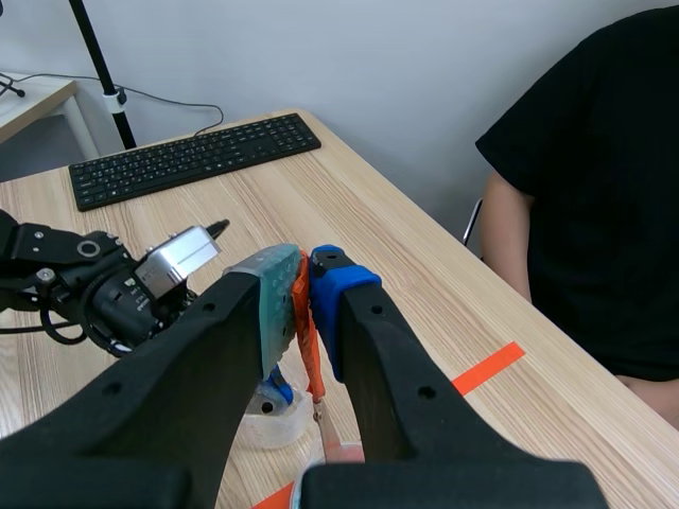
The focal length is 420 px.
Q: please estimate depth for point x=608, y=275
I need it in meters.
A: 0.593 m
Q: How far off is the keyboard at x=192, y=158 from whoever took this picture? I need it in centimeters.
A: 72.7 cm
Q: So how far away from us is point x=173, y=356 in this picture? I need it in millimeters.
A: 70 mm
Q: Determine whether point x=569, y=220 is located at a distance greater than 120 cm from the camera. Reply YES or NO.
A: NO
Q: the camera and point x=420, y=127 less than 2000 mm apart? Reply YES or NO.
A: YES
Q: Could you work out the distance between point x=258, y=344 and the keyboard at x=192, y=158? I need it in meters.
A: 0.698 m
